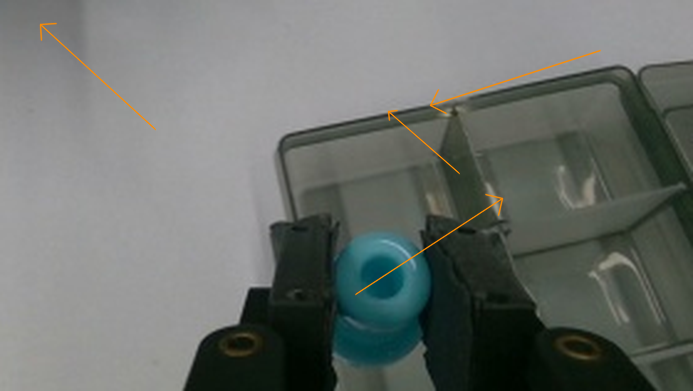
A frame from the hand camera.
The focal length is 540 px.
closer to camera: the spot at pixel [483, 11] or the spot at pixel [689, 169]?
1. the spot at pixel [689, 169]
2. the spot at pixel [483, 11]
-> 1
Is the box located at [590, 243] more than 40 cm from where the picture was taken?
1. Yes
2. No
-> 2
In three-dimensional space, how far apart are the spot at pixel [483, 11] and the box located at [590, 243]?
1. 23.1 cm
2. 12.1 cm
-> 2
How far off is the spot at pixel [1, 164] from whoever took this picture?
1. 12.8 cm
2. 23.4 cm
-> 2
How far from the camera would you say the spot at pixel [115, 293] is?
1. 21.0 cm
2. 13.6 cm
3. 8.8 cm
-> 1
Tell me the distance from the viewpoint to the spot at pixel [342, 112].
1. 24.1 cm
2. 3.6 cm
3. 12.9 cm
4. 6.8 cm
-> 1
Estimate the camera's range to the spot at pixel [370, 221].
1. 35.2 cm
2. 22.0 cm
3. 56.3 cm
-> 2
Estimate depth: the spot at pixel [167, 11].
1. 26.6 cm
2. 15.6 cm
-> 1
